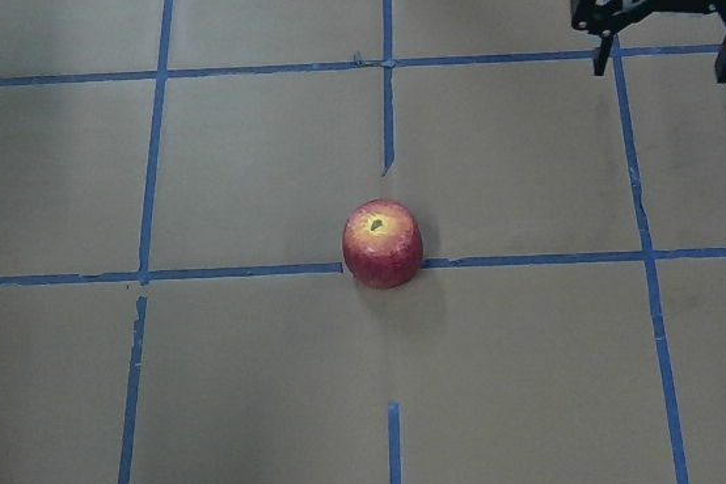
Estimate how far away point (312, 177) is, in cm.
93.5
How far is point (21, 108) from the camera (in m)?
0.986
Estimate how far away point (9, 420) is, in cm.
83.8
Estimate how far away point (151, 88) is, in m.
0.988
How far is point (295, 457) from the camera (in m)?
0.810
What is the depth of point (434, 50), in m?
0.986
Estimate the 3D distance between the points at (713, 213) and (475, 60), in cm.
29.3
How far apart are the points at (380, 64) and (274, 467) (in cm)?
44.5
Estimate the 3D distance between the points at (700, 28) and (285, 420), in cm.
60.7
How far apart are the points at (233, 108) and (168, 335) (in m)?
0.261
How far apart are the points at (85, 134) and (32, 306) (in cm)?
19.7
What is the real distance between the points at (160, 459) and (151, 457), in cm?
1.0
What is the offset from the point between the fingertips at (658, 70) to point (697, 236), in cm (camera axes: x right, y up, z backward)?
9.4, -11.8, -17.9
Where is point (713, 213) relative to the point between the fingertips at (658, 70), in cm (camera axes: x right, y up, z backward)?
11.4, -9.5, -19.4
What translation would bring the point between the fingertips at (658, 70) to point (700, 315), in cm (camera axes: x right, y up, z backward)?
8.5, -19.2, -14.9
